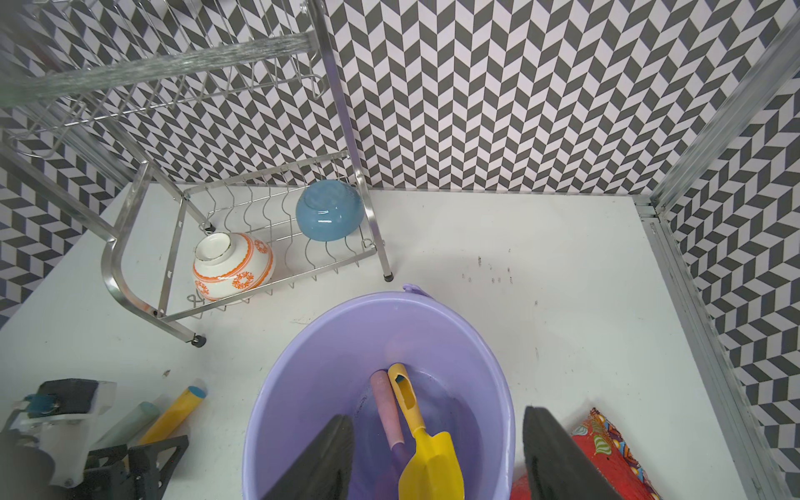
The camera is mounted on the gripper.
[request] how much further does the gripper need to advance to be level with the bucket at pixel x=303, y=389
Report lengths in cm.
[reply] I'd say 12.3 centimetres.
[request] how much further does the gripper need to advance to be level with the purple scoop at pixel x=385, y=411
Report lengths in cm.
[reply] I'd say 16.2 centimetres.
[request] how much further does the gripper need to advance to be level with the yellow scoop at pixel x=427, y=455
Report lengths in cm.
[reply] I'd say 11.4 centimetres.
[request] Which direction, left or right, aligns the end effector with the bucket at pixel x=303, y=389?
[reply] Should be left.
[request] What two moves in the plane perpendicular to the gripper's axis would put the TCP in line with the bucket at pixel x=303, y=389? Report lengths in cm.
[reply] It's 11.5 centimetres left and 13.1 centimetres down.
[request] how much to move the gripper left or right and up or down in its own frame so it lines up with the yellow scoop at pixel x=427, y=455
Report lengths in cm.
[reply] Go 0.3 centimetres right and 21.0 centimetres down.
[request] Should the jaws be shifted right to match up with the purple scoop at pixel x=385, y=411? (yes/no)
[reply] No
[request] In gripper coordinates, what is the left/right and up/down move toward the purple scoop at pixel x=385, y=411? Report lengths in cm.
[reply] Shift 4.6 centimetres left and 21.1 centimetres down.
